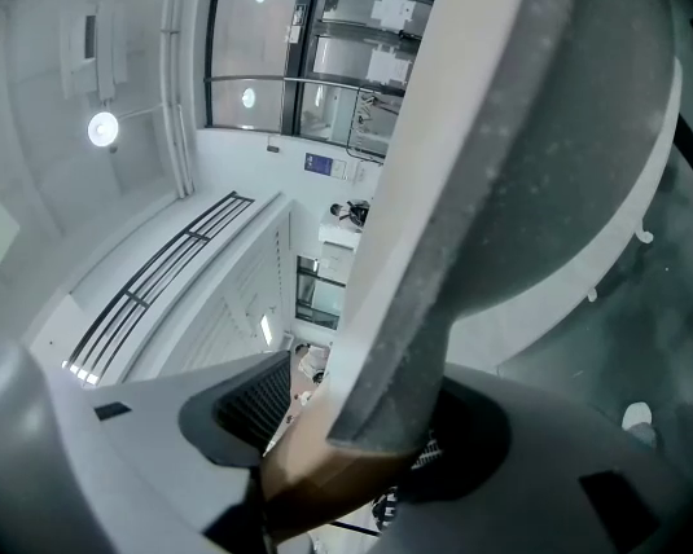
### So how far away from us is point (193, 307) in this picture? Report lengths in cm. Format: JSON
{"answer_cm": 156.0}

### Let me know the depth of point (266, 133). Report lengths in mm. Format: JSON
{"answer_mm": 2430}

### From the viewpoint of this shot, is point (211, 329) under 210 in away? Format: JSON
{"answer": true}

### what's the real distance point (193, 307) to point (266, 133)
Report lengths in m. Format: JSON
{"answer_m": 2.667}

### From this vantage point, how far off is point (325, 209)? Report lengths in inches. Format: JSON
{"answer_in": 126.6}

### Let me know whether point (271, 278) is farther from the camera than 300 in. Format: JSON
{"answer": false}

